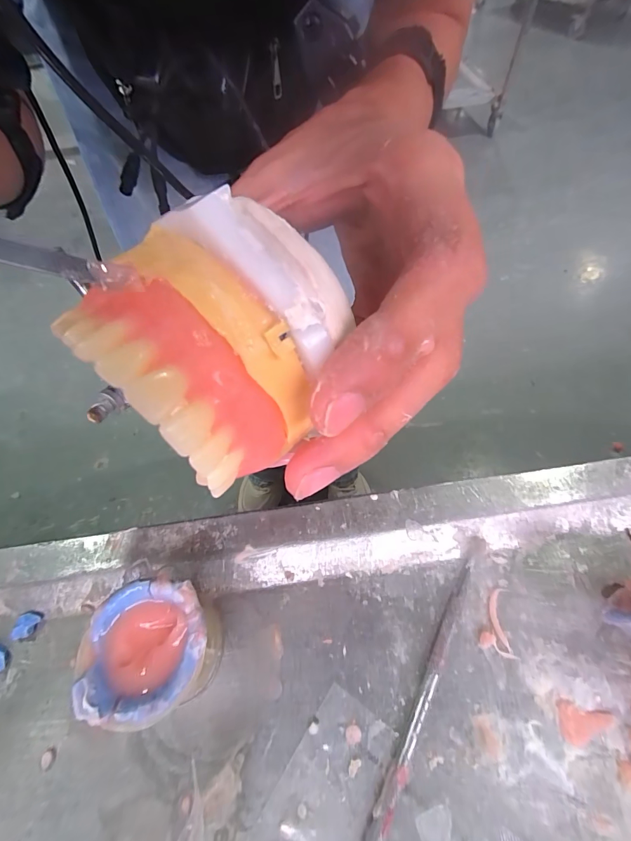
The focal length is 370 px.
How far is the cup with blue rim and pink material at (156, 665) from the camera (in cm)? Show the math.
Edge pixels: (142, 579), (142, 730)
True size ≈ 6.0 cm
Size in the image = 730 - 579 = 151 px
Distance from the camera = focal length * true size / size in the image = 370 * 6.0 / 151 = 14.7 cm
